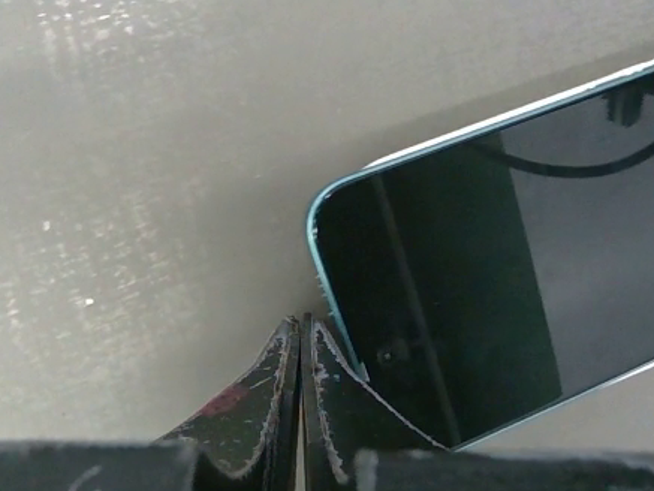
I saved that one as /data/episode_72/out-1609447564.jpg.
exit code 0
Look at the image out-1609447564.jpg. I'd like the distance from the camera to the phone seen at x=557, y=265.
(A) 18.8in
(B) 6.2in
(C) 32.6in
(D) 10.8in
(B) 6.2in
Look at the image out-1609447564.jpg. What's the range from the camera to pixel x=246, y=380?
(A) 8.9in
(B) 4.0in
(B) 4.0in
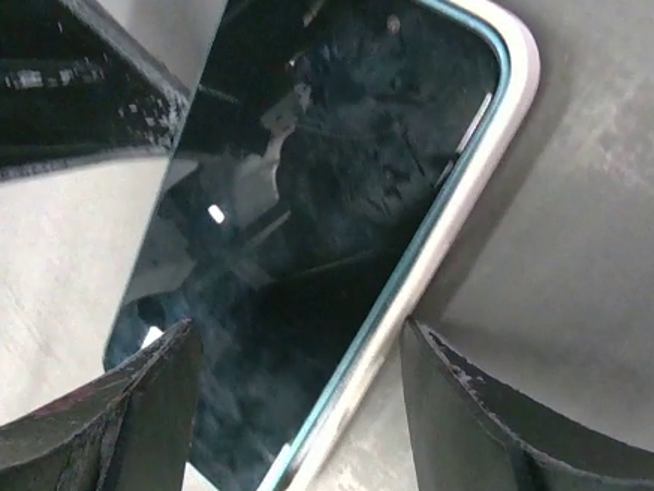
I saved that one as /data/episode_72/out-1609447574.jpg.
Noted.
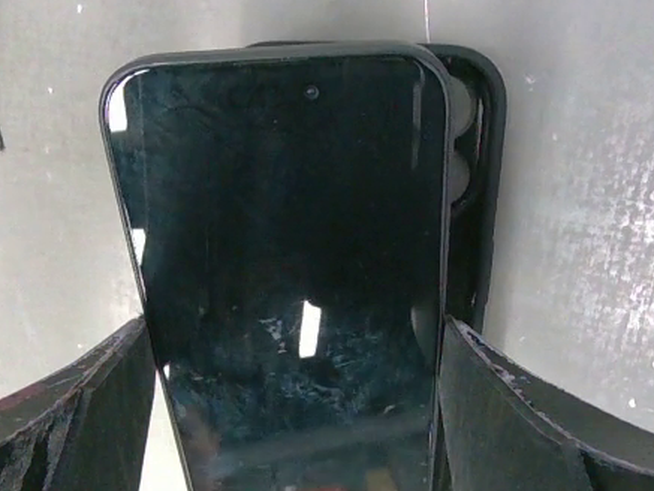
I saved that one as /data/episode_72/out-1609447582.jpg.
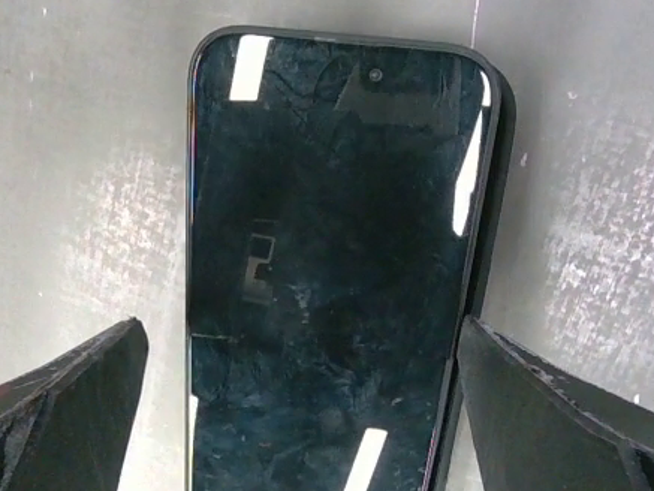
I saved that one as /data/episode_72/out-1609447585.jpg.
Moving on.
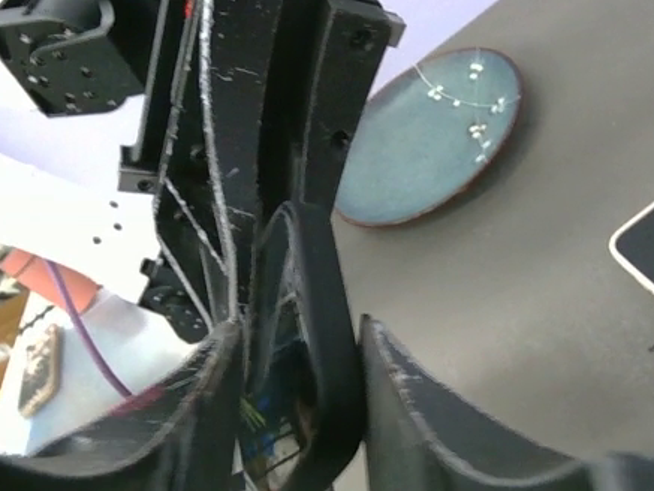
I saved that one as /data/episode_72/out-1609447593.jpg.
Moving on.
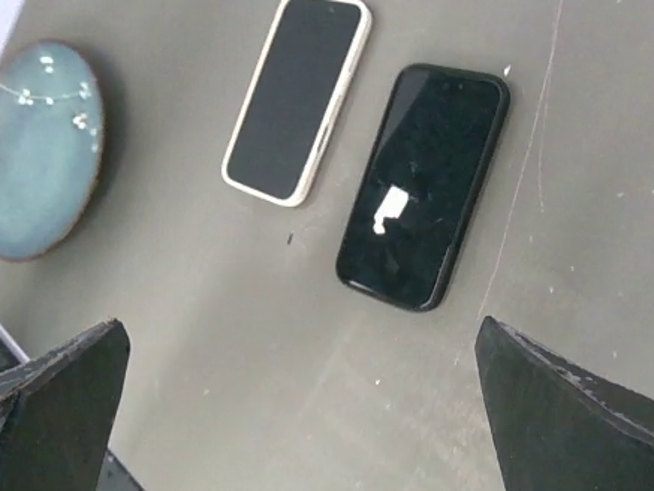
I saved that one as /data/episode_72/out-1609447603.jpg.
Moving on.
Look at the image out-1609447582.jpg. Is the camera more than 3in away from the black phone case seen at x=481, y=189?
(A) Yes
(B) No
(A) Yes
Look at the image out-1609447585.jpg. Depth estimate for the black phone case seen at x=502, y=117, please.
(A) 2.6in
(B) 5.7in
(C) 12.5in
(B) 5.7in
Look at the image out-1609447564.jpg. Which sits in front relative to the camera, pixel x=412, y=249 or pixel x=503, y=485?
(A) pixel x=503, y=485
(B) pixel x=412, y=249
(A) pixel x=503, y=485
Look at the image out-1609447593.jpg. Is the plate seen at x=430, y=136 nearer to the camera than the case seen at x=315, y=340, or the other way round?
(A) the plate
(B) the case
(B) the case
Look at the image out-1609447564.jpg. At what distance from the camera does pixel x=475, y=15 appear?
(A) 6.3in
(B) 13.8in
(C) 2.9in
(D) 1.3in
(A) 6.3in
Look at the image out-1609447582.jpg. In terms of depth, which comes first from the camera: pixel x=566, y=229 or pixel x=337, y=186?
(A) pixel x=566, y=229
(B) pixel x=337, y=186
(B) pixel x=337, y=186
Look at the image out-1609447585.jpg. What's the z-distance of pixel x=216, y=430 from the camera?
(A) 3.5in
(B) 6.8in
(B) 6.8in
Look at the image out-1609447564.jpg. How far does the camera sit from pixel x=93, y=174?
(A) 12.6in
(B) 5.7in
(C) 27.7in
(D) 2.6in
(B) 5.7in
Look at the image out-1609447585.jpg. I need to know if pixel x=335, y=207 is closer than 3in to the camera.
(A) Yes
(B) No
(B) No
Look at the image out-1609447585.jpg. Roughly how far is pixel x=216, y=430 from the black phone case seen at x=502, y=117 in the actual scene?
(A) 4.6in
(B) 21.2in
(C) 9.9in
(A) 4.6in
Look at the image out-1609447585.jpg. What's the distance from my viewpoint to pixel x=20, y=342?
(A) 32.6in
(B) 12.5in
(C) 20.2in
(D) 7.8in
(D) 7.8in
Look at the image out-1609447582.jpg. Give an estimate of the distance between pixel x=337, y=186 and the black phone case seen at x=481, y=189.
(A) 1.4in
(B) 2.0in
(B) 2.0in
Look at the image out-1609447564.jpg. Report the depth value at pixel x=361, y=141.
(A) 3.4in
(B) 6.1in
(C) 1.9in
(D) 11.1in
(B) 6.1in
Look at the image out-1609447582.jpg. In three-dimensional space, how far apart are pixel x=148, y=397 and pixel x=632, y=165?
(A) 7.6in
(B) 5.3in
(B) 5.3in
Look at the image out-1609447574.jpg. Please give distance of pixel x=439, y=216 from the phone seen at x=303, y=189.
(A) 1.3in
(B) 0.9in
(A) 1.3in
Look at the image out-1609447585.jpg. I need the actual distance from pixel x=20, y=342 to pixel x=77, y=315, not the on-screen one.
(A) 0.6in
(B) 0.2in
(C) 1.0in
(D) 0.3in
(C) 1.0in
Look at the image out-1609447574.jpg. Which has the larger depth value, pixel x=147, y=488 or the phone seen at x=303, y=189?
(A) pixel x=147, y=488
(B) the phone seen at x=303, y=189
(B) the phone seen at x=303, y=189
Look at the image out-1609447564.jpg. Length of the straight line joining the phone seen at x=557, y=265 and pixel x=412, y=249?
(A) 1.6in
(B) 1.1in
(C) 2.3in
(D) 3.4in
(A) 1.6in
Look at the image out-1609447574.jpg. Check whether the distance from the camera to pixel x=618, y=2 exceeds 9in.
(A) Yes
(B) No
(B) No
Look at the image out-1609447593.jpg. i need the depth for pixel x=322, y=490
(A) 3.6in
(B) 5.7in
(B) 5.7in
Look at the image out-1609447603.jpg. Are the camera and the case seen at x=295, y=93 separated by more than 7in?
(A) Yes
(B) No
(A) Yes
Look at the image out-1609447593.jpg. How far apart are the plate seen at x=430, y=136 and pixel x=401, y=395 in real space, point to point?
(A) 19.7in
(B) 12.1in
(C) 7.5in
(A) 19.7in
